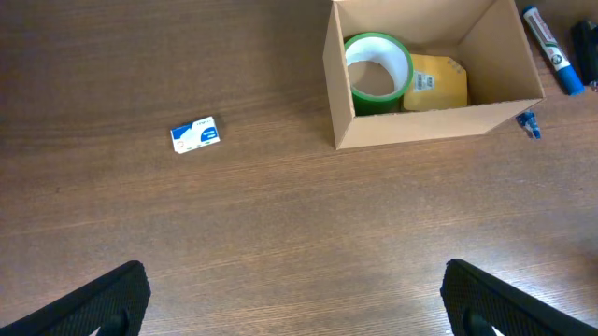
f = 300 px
* **vertical aim offset for the tape roll at 375,47, gripper frame:** up by 43 mm
* **required lateral move for the tape roll at 375,47:** right
